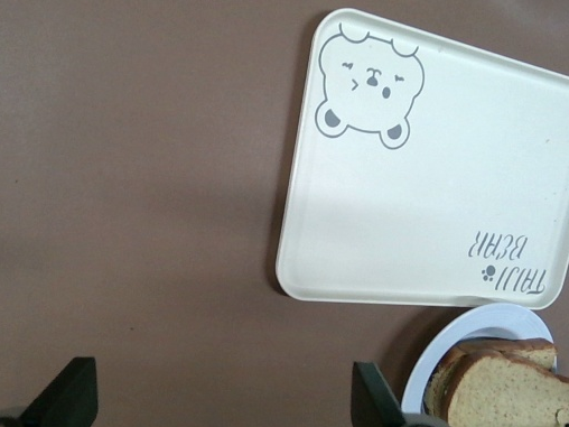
Determine whether the gripper lies to the right or left of the cream bear-printed tray located at (444, 156) in image coordinates. Return JSON.
=> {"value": "left"}
How do I get the cream bear-printed tray located at (444, 156) to the location of the plate located at (501, 321)? Answer in camera directions: left/right, up/down, forward/back. Give it in cm. A rough figure will do. Use signs: + is left and down and forward. Return JSON.
=> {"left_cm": -8, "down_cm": 18, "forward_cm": 3}
